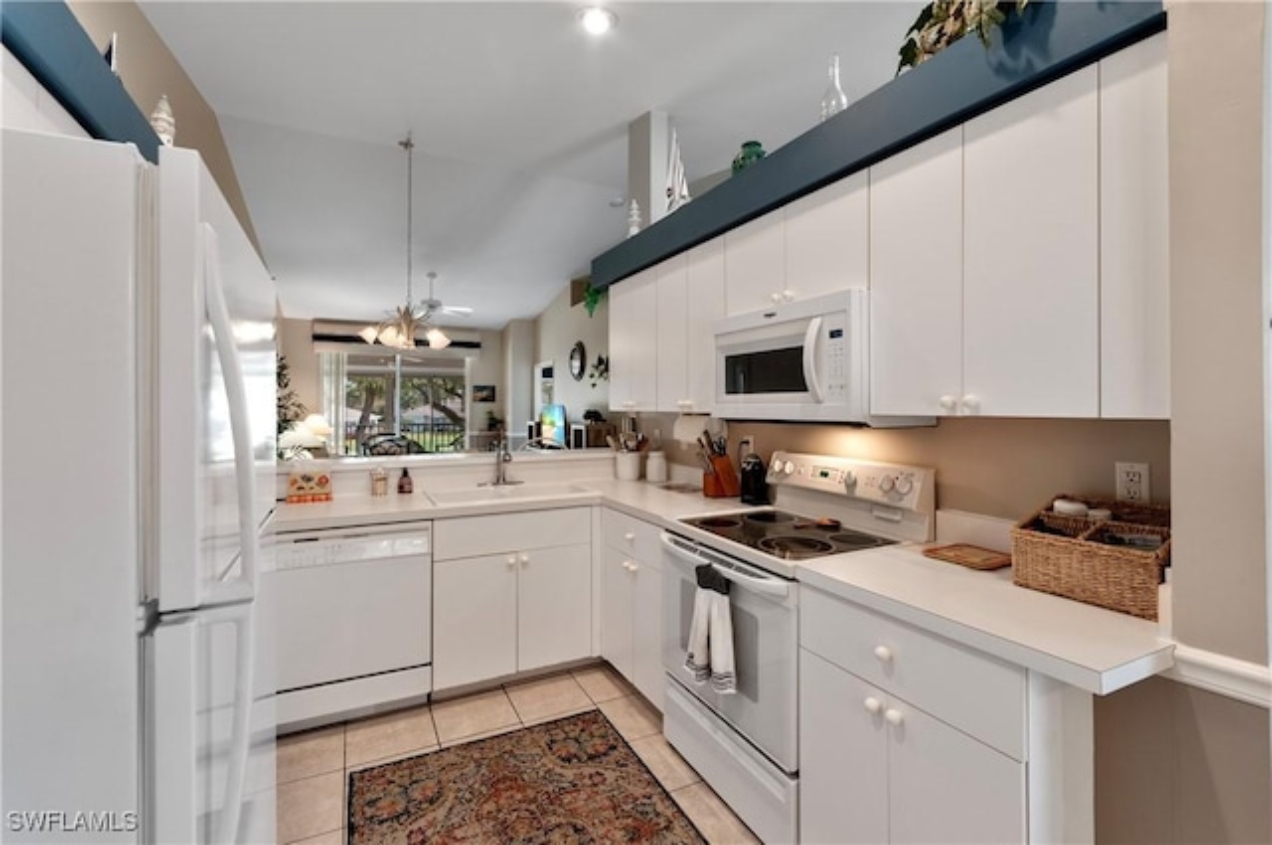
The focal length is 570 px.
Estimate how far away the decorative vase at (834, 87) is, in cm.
191.6
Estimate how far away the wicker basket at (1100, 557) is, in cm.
130.3
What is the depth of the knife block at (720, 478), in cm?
275.8
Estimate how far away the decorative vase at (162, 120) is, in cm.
157.8
